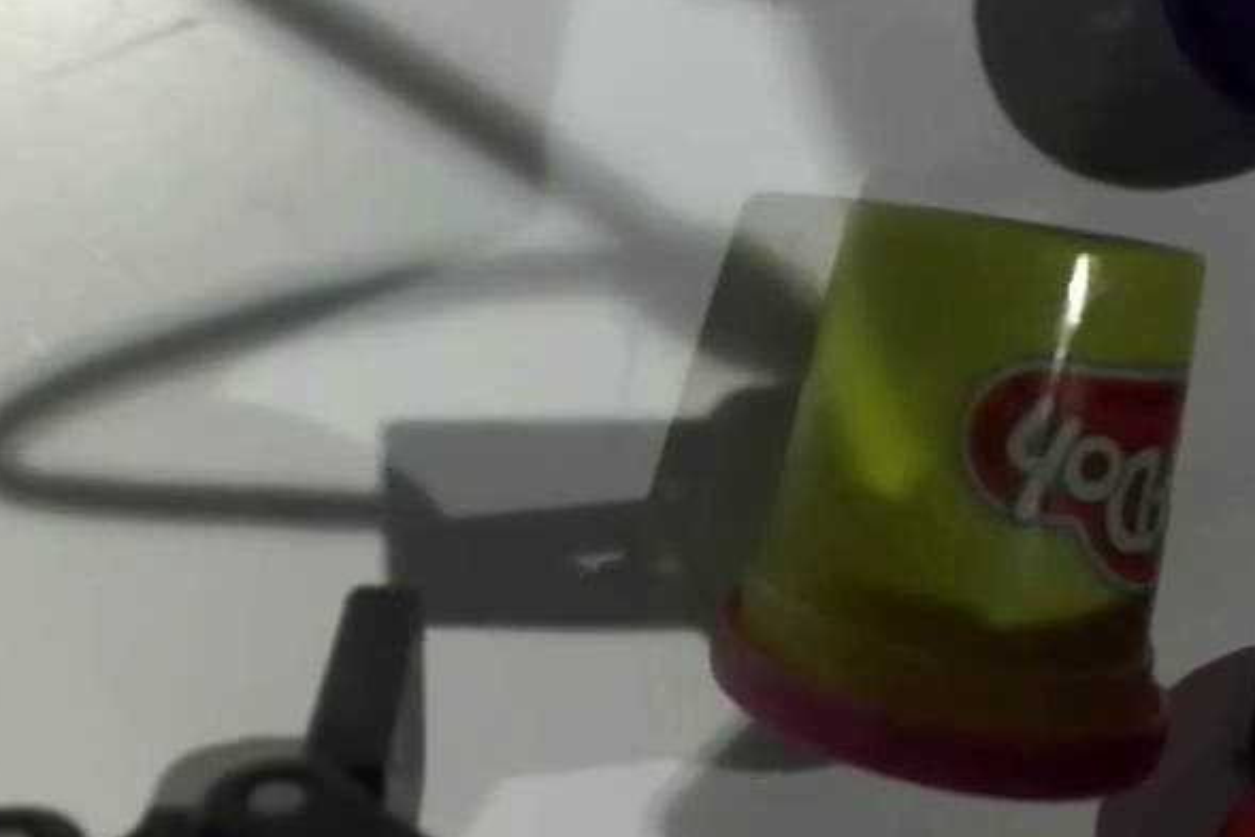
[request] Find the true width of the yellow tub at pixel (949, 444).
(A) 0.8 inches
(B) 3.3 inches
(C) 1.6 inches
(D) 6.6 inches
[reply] C
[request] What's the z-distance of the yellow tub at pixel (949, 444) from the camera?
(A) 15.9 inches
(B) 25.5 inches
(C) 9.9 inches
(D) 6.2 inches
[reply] D
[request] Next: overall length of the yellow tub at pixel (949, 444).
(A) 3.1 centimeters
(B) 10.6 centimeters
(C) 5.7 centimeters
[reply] C
